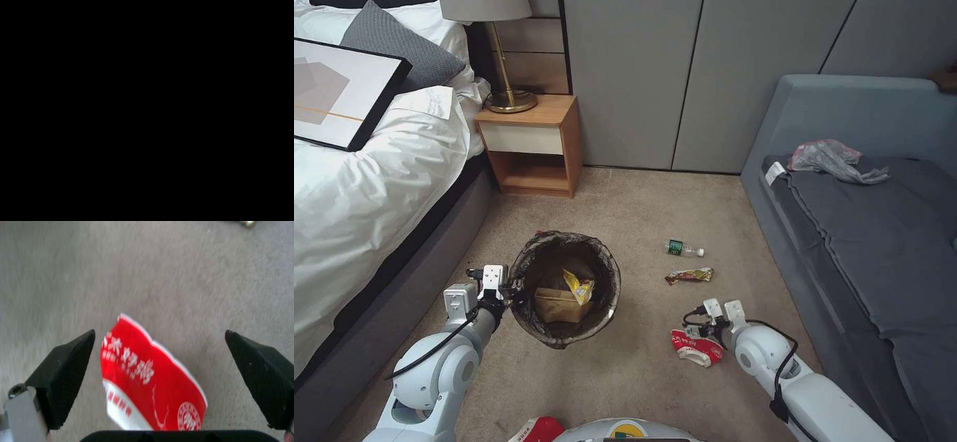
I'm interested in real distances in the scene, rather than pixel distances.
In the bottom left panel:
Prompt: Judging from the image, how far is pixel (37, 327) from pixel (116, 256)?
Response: ~15 cm

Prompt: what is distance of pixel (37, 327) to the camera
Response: ~23 cm

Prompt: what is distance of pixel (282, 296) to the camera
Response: ~25 cm

